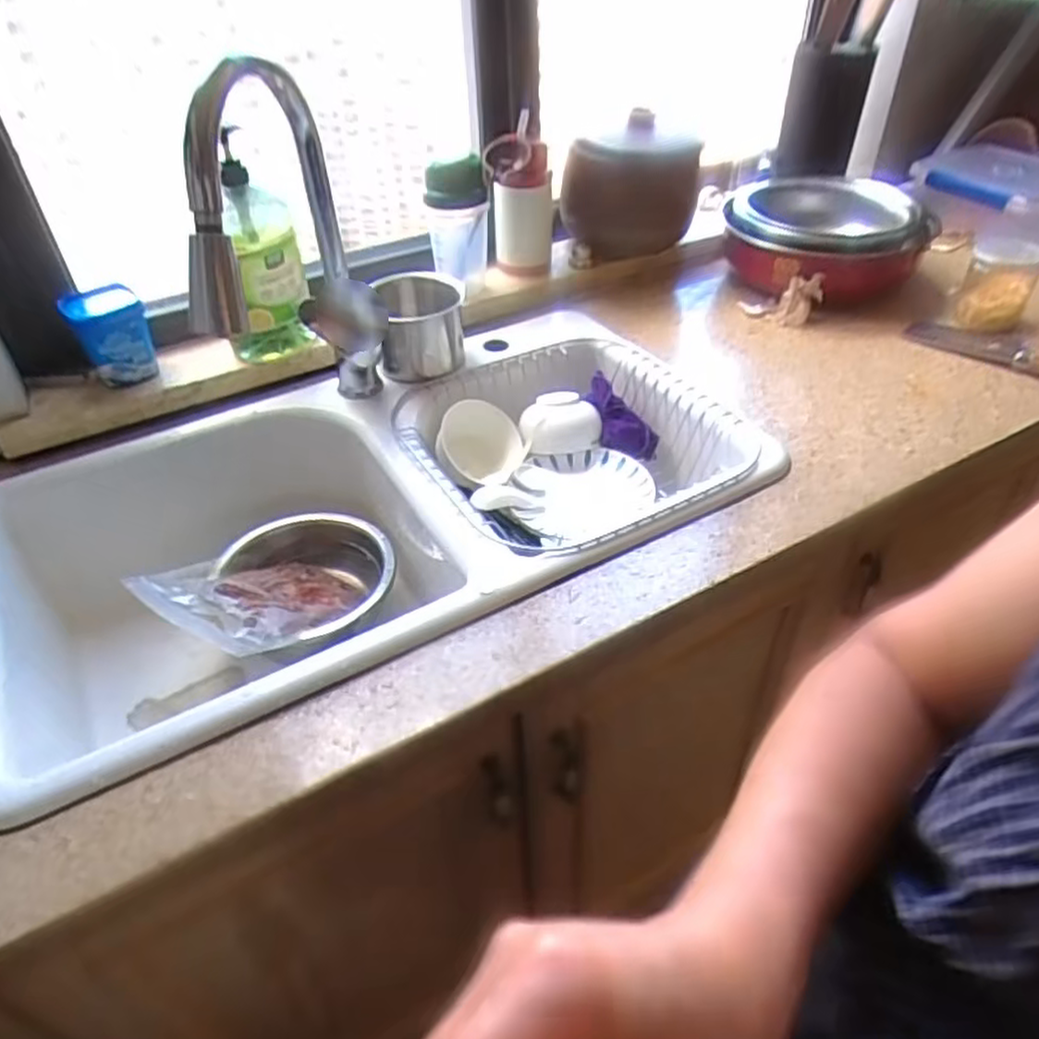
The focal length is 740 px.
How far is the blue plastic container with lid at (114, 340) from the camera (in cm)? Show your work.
Opposite edges: (90, 289), (145, 381)
Physical size ~ 12.8 cm
Size in the image = sqrt((145 - 90)**2 + (381 - 289)**2) = 107 px
Distance from the camera = focal length * physical size / size in the image = 740 * 12.8 / 107 = 88.5 cm
